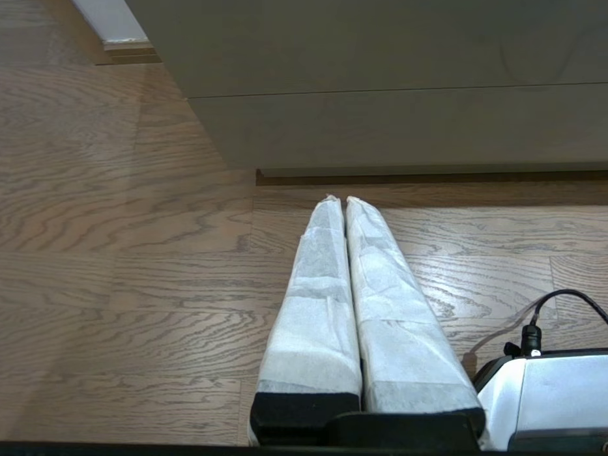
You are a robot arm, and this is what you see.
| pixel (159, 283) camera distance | 910 millimeters |
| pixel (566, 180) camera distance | 891 millimeters |
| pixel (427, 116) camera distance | 665 millimeters |
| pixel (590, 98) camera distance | 605 millimeters |
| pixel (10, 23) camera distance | 1194 millimeters |
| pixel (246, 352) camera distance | 847 millimeters |
